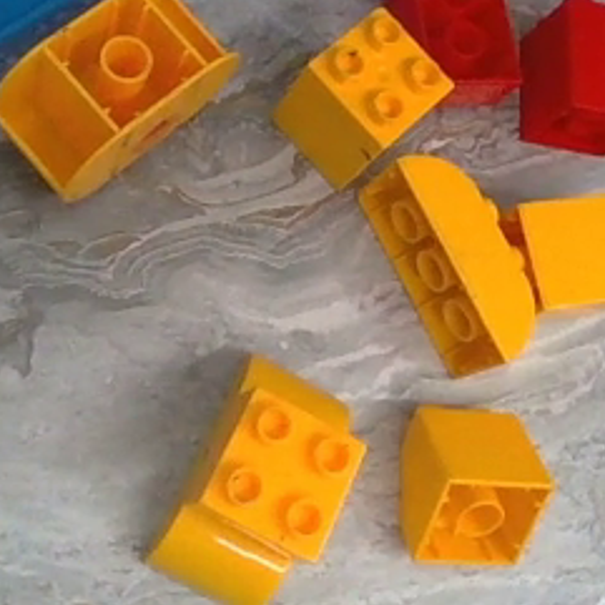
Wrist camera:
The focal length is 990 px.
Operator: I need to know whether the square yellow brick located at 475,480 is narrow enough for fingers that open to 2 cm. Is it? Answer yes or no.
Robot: no
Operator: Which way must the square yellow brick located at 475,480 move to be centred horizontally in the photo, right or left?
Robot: left
